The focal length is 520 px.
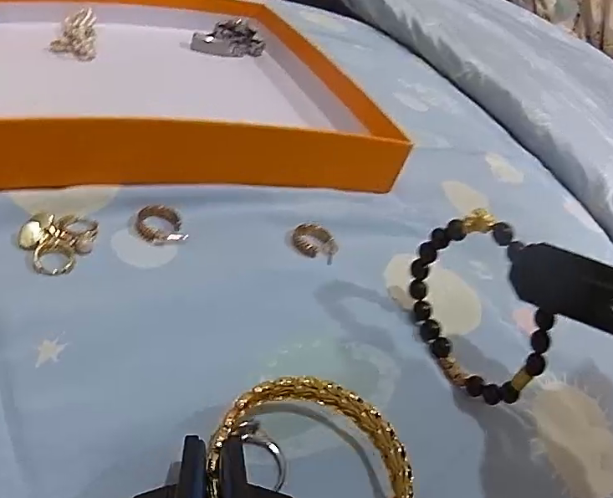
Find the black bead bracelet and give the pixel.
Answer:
(418, 290)

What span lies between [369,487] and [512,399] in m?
0.067

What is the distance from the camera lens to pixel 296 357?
0.169 meters

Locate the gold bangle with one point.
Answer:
(389, 458)

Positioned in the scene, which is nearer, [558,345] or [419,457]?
[419,457]

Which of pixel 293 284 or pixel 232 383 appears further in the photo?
pixel 293 284

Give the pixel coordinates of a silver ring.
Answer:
(266,451)

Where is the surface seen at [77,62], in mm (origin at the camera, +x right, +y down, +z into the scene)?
(-129, -114, 269)

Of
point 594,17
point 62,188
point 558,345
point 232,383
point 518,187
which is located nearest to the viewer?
point 232,383

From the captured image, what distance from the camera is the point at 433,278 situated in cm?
22.9

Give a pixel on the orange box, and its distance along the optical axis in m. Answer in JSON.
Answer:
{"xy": [171, 161], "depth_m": 0.198}

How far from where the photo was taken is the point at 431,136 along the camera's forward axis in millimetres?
355

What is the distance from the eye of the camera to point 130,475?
120 mm

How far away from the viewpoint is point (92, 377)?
0.137m

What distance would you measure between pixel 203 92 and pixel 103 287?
161mm

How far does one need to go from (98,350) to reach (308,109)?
8.39 inches

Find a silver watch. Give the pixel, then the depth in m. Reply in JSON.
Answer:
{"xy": [230, 40], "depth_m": 0.339}

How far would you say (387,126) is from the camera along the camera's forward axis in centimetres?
26.3

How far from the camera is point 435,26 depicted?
1.680 feet

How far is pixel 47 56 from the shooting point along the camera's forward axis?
264 millimetres

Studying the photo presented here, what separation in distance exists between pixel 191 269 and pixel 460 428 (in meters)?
0.113

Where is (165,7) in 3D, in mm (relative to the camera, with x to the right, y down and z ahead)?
(-94, -179, 337)
